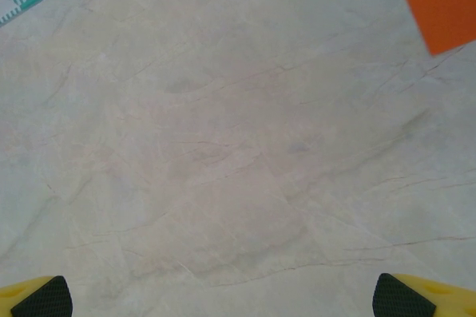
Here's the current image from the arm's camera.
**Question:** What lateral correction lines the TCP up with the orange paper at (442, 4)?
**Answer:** Just about 12.7 cm right.

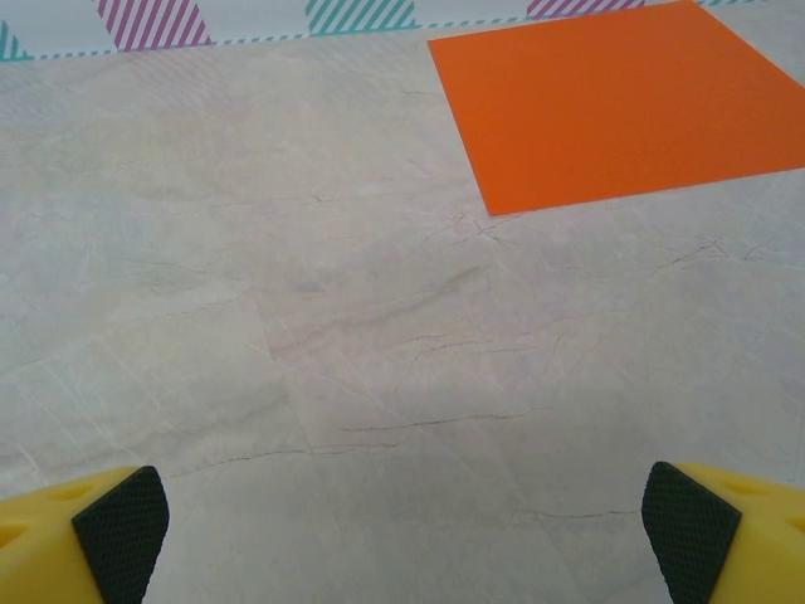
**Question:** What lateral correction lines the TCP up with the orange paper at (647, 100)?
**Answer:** Just about 14.2 cm right.

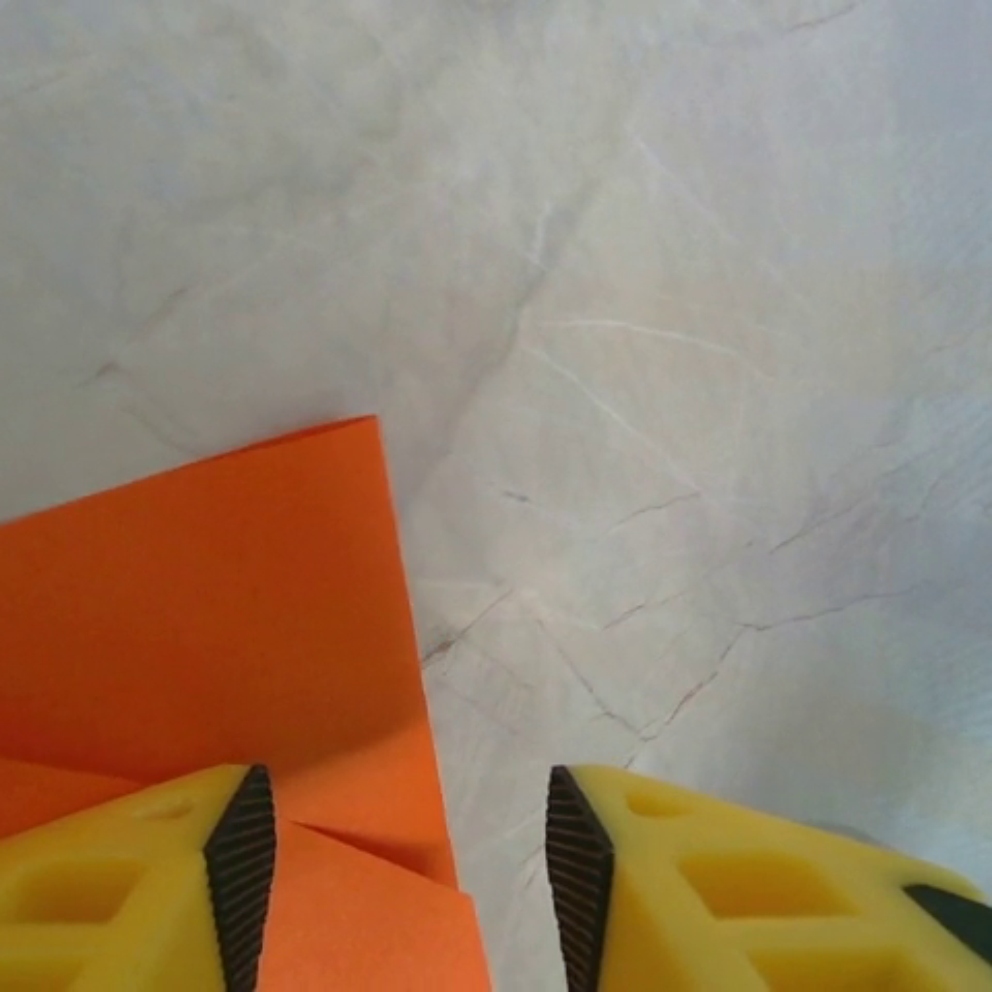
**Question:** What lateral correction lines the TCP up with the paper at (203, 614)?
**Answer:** Just about 2.2 cm left.

